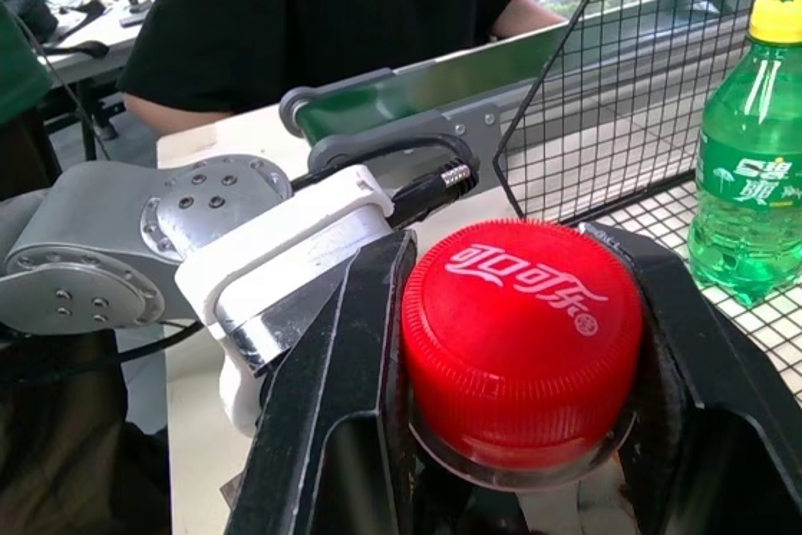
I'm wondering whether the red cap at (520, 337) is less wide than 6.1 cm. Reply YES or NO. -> YES
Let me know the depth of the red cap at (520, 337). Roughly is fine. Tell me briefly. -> Seen from the camera, the red cap at (520, 337) lies at a depth of 7 cm.
